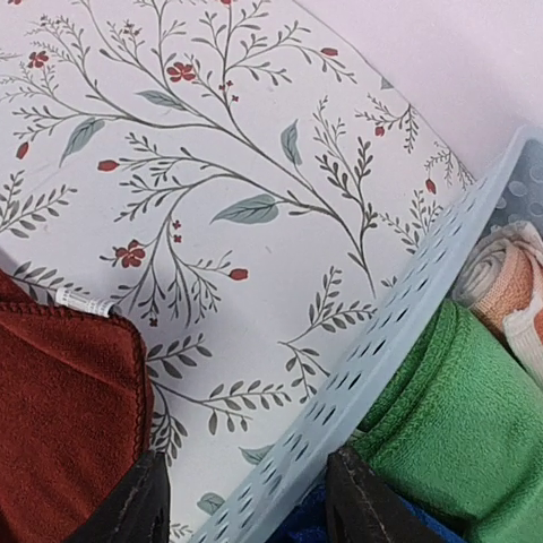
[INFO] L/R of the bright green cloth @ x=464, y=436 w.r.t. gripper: Right.
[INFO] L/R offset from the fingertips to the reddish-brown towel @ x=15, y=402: Left by 4 inches.
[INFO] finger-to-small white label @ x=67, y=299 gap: 4 inches.
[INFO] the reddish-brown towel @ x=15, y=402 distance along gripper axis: 2 inches.
